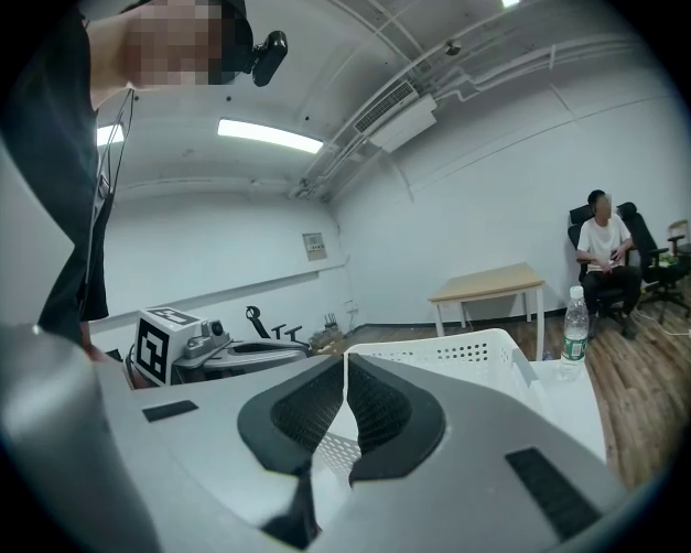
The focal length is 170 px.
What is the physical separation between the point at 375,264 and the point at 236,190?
2.858 metres

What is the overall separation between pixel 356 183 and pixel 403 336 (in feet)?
9.652

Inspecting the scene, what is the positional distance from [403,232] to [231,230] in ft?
9.103

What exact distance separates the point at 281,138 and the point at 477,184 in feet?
8.036

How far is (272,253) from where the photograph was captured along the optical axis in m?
2.697

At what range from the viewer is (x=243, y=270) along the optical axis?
235.0 centimetres

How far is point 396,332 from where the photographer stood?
9.154 ft

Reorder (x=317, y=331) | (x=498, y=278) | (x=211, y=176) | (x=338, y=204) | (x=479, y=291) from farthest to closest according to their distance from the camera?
1. (x=338, y=204)
2. (x=317, y=331)
3. (x=211, y=176)
4. (x=498, y=278)
5. (x=479, y=291)

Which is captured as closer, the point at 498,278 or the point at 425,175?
the point at 498,278

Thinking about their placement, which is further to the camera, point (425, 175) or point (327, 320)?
point (327, 320)

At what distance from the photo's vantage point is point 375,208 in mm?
2872

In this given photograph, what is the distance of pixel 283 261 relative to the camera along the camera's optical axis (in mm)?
2806

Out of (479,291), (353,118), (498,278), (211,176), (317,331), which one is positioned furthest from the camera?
(317,331)

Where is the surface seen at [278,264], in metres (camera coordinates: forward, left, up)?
(2.730, 1.149, 0.196)

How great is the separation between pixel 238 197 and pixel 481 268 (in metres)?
3.898

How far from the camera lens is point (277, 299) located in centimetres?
267.3

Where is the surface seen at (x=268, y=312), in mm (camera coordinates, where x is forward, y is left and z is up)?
(2539, 1250, -585)

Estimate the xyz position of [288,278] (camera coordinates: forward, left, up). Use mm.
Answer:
(2856, 1012, -31)

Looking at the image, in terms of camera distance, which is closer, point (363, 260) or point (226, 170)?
point (226, 170)

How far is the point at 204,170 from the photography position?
1754mm

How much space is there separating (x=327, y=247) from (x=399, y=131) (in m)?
2.410

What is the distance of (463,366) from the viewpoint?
0.290m

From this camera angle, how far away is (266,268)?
259.3cm
